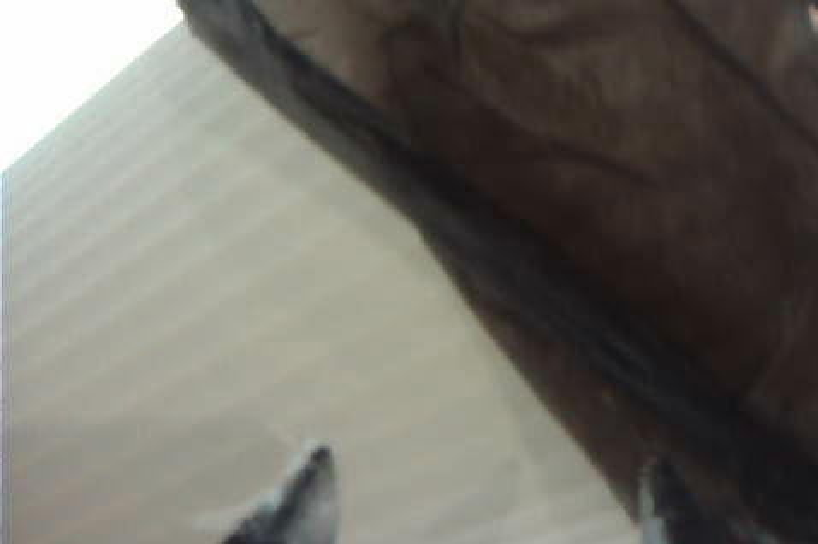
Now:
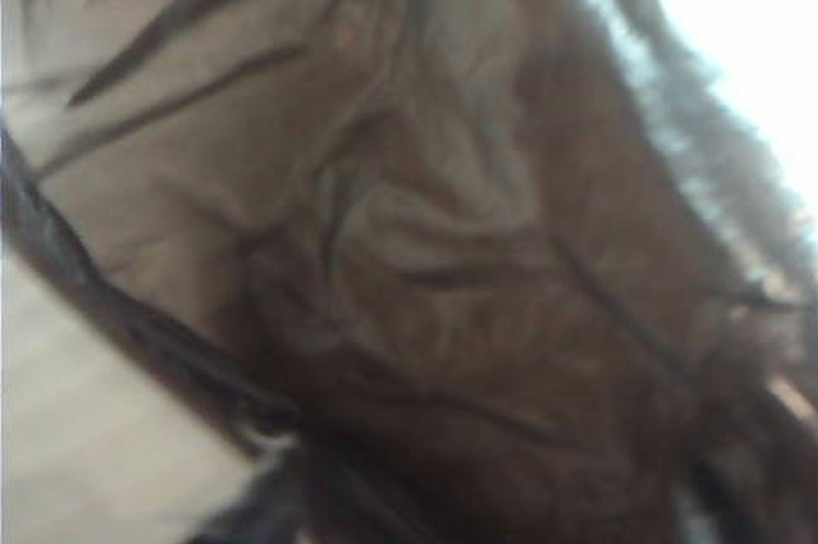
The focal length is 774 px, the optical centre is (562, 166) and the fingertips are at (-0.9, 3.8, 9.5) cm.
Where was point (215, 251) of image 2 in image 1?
[365, 41]
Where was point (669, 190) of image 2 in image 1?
out of view
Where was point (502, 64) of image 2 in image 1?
out of view
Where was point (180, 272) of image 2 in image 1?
[338, 57]
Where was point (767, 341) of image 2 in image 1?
out of view
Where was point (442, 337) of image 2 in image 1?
[557, 92]
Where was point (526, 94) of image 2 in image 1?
out of view
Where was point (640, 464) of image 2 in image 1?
[735, 197]
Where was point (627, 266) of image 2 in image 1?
out of view
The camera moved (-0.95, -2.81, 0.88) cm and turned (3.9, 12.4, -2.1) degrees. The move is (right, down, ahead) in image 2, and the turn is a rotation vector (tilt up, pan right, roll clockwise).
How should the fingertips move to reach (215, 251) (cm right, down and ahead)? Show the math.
Match in image 1: (365, 41)
Lens distortion: small
Without the rotation = (365, 41) rotated by (-3.9, -12.4, 2.1) degrees = (180, 76)
Disparity in y = 76 - 251 = -175 px
Pixels from centre = 76 - 166 = -90 px
Depth = (focal length * move down - pixels from centre * move ahead) / disparity = (774 * (-2.81) - (-90) * 0.88) / (-175) = (-2174.94 - (-79.2)) / (-175) = -2095.74 / (-175) = 12.0 cm
Right of the camera = (x - centre x) * depth / focal length = (215 - 562) * 12.0 / 774 = -5.4 cm
Down from the camera = (y - centre y) * depth / focal length = (251 - 166) * 12.0 / 774 = 1.3 cm
Offset = (right, down, depth) - fingertips = (-5.4, 1.3, 12.0) - (-0.9, 3.8, 9.5) = (-4.5, -2.5, 2.5) cm
Between the fingers? no
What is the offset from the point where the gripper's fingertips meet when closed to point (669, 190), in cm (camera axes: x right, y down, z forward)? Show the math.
Match in image 1: out of view, so can't triangulate
Depth by eye ~ 9.7 cm
Right of the camera = (x - centre x) * depth / focal length = (669 - 562) * 9.7 / 774 = 1.3 cm
Down from the camera = (y - centre y) * depth / focal length = (190 - 166) * 9.7 / 774 = 0.3 cm
Offset = (right, down, depth) - fingertips = (1.3, 0.3, 9.7) - (-0.9, 3.8, 9.5) = (2.2, -3.5, 0.2) cm
Between the fingers? no
